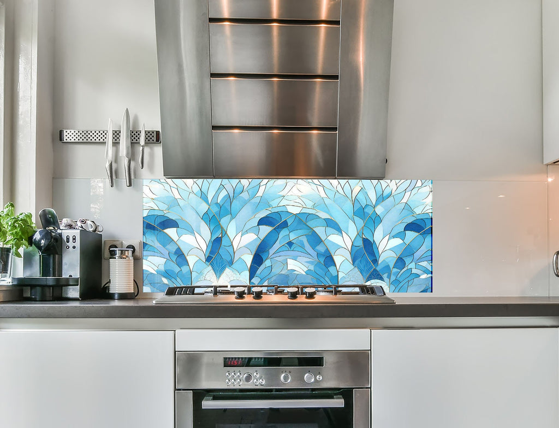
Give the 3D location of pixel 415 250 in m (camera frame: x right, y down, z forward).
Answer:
(0.63, 0.17, 2.10)

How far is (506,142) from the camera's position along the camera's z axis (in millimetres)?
2127

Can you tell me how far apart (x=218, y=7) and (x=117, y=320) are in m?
1.27

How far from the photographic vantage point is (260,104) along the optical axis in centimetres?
192

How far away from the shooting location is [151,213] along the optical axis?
2.08 m

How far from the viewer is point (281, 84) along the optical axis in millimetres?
1912

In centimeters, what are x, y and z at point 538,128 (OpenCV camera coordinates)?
(122, -40, 214)

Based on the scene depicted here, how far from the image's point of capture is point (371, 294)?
1.85 meters

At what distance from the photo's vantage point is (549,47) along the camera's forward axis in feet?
6.77

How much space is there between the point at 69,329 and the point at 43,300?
26 centimetres

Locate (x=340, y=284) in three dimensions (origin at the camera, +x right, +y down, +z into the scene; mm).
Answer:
(277, 321, 2072)

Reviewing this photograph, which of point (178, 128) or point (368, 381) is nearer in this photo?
point (368, 381)

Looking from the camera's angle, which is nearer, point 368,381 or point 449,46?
point 368,381

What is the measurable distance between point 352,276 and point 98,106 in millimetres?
1399

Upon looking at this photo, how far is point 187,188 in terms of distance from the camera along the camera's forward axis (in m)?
2.09

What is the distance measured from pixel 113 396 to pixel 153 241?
0.75 metres

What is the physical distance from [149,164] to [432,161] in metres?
1.31

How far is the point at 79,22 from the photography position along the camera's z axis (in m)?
2.09

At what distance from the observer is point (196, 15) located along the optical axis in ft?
6.09

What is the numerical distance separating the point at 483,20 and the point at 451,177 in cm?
76

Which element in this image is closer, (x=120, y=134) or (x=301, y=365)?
(x=301, y=365)
